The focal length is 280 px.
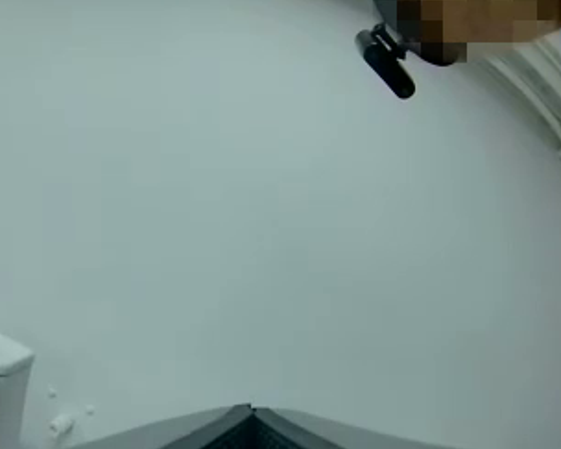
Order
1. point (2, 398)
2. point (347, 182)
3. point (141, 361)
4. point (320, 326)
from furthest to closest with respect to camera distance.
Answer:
point (347, 182), point (320, 326), point (141, 361), point (2, 398)

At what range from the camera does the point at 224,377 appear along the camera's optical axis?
76.9 cm

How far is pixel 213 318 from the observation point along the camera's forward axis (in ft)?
2.63

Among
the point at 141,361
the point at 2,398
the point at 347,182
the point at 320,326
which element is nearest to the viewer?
the point at 2,398

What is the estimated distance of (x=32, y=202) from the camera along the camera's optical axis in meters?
0.74

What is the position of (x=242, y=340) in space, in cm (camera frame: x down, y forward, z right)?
(36.1, 80.7, -11.4)

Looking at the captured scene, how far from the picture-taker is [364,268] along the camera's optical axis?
0.94 meters

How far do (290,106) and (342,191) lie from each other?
0.36 meters

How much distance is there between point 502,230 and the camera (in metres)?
1.15

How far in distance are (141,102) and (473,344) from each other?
62.85 inches

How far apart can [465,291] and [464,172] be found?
0.51 meters

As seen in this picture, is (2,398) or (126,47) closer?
(2,398)

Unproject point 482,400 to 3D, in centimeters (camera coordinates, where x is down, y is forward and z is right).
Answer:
(73.3, 96.2, 93.1)

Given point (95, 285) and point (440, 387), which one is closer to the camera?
point (95, 285)

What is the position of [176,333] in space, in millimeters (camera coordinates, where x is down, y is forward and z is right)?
(330, 767, -317)

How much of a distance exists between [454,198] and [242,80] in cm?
96.2

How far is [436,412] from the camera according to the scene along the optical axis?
90.0 centimetres

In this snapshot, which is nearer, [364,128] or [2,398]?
[2,398]

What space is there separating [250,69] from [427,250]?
952mm

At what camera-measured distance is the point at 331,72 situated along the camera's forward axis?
1.09 m

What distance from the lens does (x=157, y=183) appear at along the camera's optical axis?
2.786 feet

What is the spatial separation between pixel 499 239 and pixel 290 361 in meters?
1.09

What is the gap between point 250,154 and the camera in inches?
36.93
